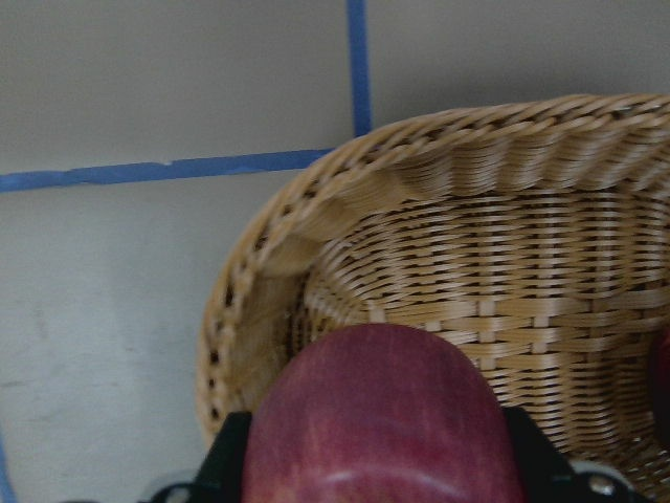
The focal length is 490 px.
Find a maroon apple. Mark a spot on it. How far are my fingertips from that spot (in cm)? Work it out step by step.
Where the fingertips would meet: at (372, 427), depth ≈ 16.0 cm
Maroon apple: at (380, 414), depth ≈ 12.3 cm
Ahead = object depth - fingertip depth = 12.3 - 16.0 = -3.7 cm
Right of the fingertips ≈ -0.1 cm
Down from the fingertips ≈ -1.7 cm
Straight-line distance = √(ahead² + right² + down²) = √((-3.7)² + (-0.1)² + (-1.7)²) = 4.1 cm
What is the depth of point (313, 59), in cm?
25.8
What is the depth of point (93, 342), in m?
0.287
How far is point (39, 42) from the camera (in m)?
0.251
